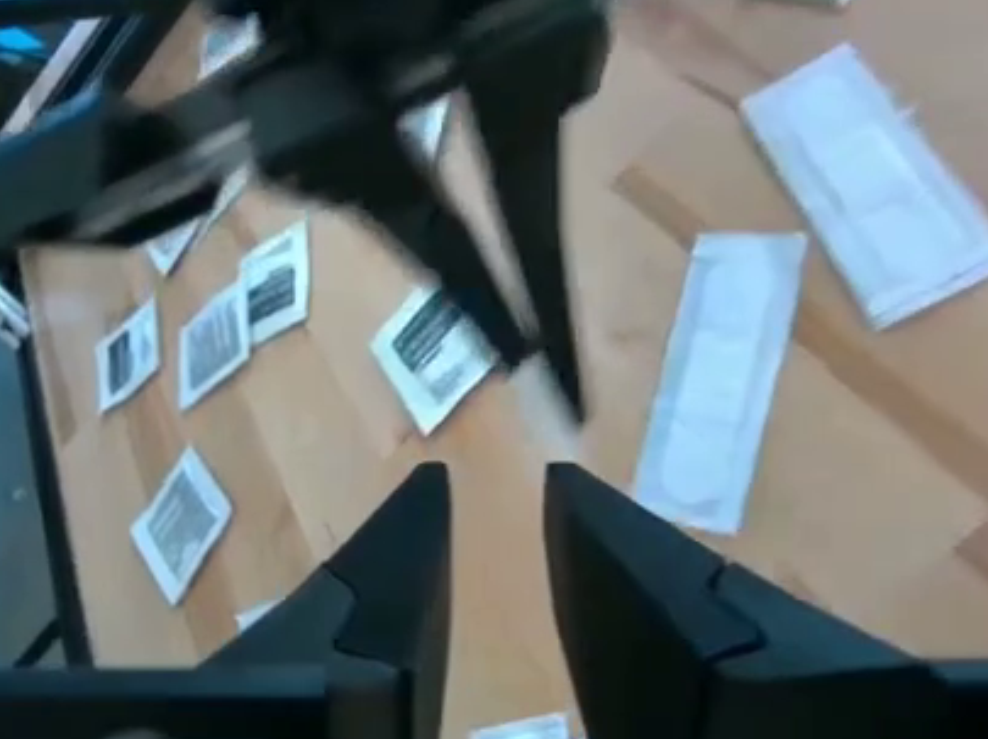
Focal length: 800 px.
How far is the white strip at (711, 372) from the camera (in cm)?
23.6
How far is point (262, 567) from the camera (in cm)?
32.5
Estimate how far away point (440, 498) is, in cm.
9.4
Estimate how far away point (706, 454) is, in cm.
22.7
